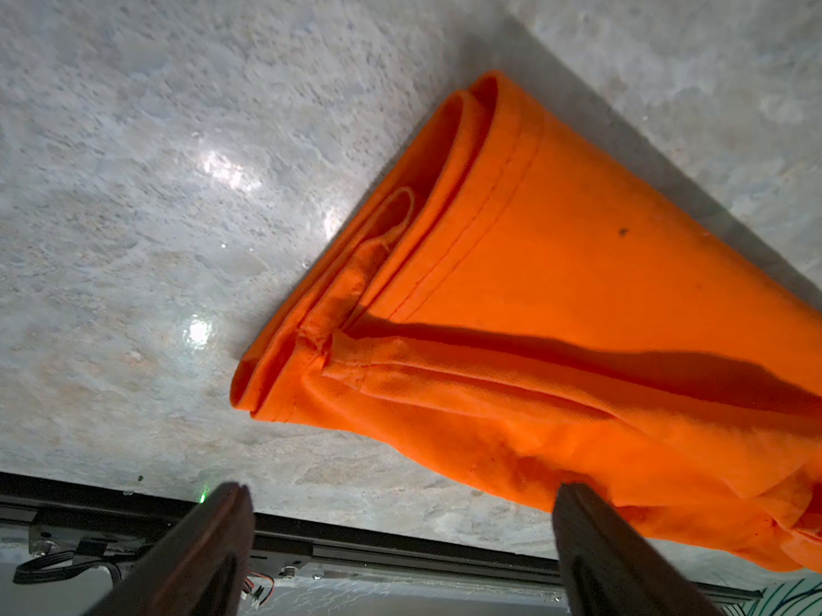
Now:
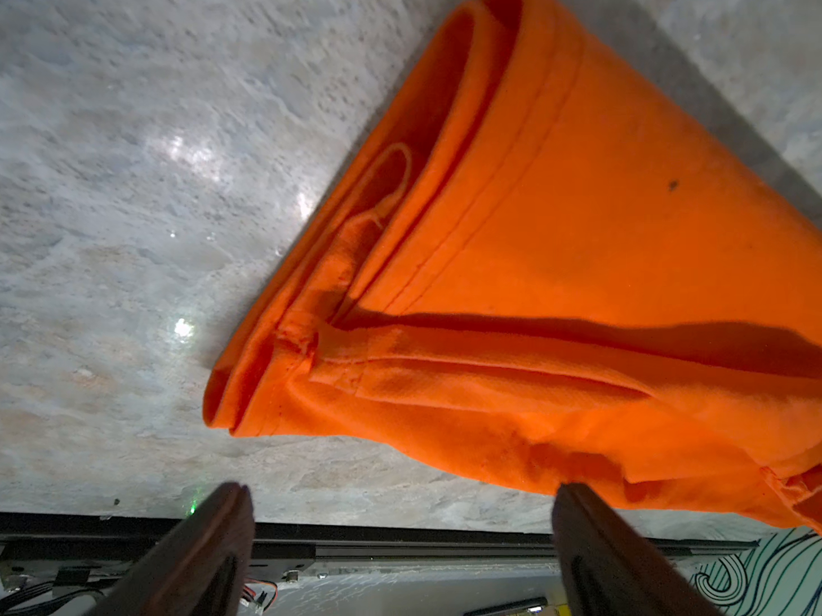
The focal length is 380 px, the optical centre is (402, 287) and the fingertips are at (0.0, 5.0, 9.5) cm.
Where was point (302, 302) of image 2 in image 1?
[321, 306]
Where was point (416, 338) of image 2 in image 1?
[413, 348]
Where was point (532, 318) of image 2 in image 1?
[514, 334]
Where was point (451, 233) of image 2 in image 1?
[442, 259]
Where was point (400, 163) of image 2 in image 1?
[405, 202]
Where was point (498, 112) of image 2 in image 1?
[478, 171]
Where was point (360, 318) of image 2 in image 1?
[368, 325]
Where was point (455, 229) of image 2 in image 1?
[446, 255]
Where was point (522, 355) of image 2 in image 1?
[503, 370]
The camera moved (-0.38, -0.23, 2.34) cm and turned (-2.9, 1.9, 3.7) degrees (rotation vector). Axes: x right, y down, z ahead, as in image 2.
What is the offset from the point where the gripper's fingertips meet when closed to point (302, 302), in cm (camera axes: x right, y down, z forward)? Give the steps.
In image 1: (321, 306)
Lens distortion: small, but non-square pixels can throw off triangulation
Depth: about 11.2 cm
Right of the camera = (x - centre x) * depth / focal length = (302 - 402) * 11.2 / 380 = -2.9 cm
Down from the camera = (y - centre y) * depth / focal length = (302 - 287) * 11.2 / 380 = 0.4 cm
Offset = (right, down, depth) - fingertips = (-2.9, 0.4, 11.2) - (0.0, 5.0, 9.5) = (-2.9, -4.6, 1.7) cm
Would closing now pinch that exact spot? no
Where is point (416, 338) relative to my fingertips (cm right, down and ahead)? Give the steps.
In image 1: (413, 348)
Lens distortion: small
Corrected for the turn = (413, 348) rotated by (2.9, -1.9, -3.7) degrees = (404, 328)
Disparity in x = 404 - 416 = -12 px
Pixels from centre = 404 - 402 = 2 px
Depth = (focal length * move right - pixels from centre * move ahead) / disparity = (380 * (-0.38) - 2 * 2.34) / (-12) = (-144.4 - 4.68) / (-12) = -149.08 / (-12) = 12.4 cm
Right of the camera: about 0.4 cm
Down from the camera: about 1.5 cm
Offset = (right, down, depth) - fingertips = (0.4, 1.5, 12.4) - (0.0, 5.0, 9.5) = (0.4, -3.5, 2.9) cm
Would closing now pinch that exact spot? no
